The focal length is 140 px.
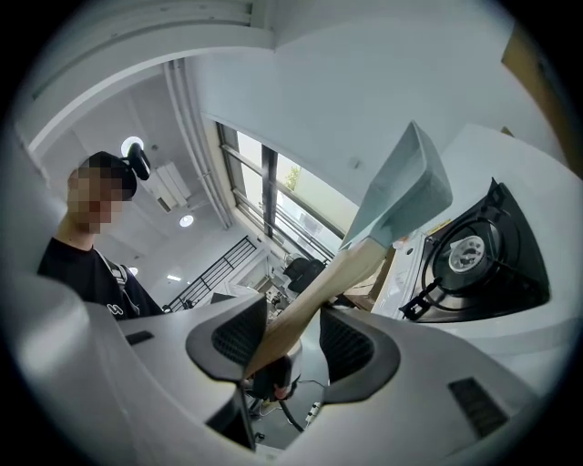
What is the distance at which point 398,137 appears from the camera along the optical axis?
0.751m

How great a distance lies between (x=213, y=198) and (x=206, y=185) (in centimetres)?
79.8

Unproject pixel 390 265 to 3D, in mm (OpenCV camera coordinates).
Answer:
(832, 297, 1011)

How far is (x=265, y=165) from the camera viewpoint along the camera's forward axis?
2.435m

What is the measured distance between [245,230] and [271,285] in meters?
3.139

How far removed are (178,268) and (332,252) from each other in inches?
251.07

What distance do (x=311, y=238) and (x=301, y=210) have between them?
2.464 ft

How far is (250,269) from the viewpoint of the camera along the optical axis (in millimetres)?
5717

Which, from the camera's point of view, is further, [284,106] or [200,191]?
[200,191]

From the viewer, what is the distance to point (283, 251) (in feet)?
16.374

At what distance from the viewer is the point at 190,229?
17.064ft

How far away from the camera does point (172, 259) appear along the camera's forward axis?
4.922m

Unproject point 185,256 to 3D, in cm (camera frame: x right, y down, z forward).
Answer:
(-483.1, 116.5, 526.9)

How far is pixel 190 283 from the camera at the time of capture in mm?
4940

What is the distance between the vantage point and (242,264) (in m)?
5.662

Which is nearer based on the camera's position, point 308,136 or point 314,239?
point 308,136

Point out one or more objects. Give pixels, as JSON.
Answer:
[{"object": "pan handle", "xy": [310, 305]}, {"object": "window", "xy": [274, 196]}]

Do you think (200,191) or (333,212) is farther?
(200,191)
